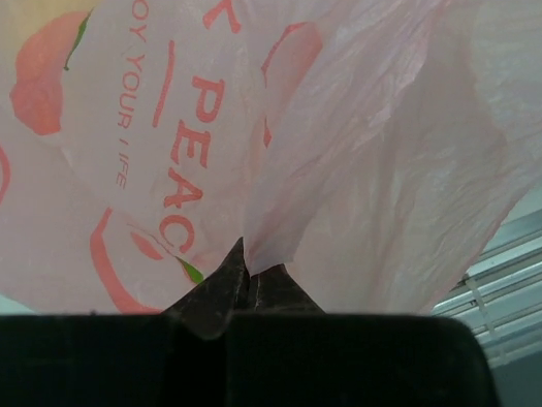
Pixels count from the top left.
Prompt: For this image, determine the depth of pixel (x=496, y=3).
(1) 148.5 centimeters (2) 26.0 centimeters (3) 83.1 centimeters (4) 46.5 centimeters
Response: (2)

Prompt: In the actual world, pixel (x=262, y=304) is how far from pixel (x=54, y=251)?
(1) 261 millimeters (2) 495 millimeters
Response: (1)

